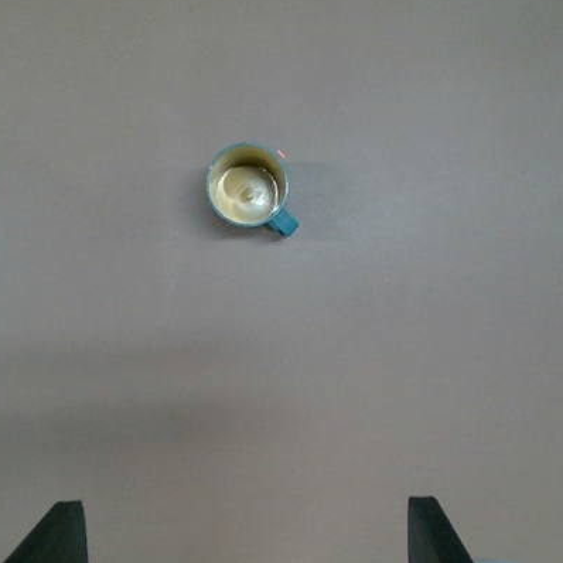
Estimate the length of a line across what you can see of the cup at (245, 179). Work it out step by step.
Actual span ≈ 9.9 cm
Edges: (238, 143), (256, 225)
Span in the image = √((256 - 238)² + (225 - 143)²) = 84 px
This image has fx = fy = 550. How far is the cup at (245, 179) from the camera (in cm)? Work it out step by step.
Depth = focal length · actual span / span in the image = 550 · 9.9 / 84 = 64.8 cm
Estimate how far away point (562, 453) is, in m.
0.682
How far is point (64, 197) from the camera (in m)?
0.631
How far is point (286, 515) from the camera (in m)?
0.674
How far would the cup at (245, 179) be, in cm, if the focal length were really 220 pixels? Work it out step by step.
Depth = focal length · actual span / span in the image = 220 · 9.9 / 84 = 25.9 cm
